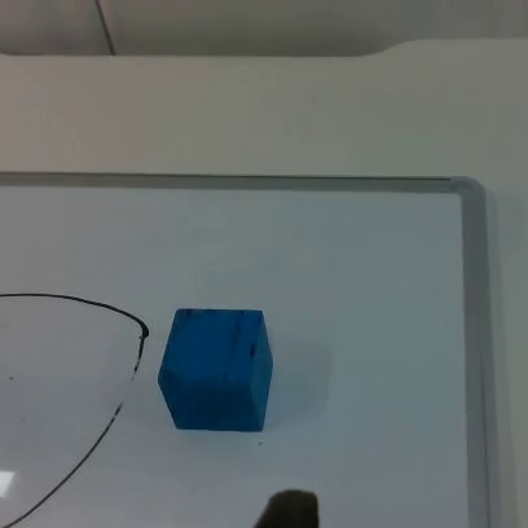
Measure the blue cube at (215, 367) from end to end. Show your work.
Real size ≈ 6.8 cm
Edge pixels: (214, 429), (216, 309)
Apparent size = √((216 − 214)² + (429 − 309)²) = 120 px
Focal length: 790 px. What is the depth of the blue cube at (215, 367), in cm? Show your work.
Depth = focal length × real size / apparent size = 790 × 6.8 / 120 = 44.8 cm
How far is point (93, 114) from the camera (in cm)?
66.2
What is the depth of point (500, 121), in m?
0.628
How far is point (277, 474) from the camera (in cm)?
42.8
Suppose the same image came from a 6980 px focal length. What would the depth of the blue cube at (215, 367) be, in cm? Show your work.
Depth = focal length × real size / apparent size = 6980 × 6.8 / 120 = 395.5 cm
